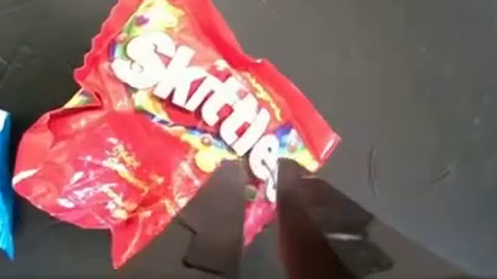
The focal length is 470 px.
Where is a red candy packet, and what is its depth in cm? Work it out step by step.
Position in the image: (181, 106)
Edges: (78, 224), (241, 50)
Span in the image = √((241 − 78)² + (224 − 50)²) = 238 px
Physical span ≈ 5.3 cm
Depth = focal length × physical span ÷ span in the image = 470 × 5.3 ÷ 238 = 10.5 cm
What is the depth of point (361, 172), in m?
0.15
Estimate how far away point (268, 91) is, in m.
0.10
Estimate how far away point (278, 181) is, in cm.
10.7
